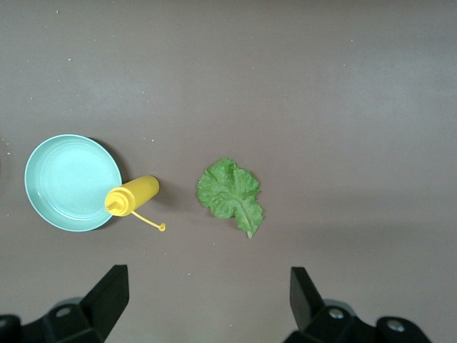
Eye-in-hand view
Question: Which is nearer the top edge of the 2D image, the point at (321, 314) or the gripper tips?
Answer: The gripper tips are nearer the top of the 2D image than the point at (321, 314).

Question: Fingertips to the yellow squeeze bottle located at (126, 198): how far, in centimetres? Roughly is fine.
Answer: roughly 29 cm

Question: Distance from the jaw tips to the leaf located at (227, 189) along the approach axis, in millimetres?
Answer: Close to 389 mm.

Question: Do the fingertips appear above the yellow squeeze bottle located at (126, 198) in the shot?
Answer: No.

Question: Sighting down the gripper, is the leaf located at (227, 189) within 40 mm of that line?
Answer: Yes

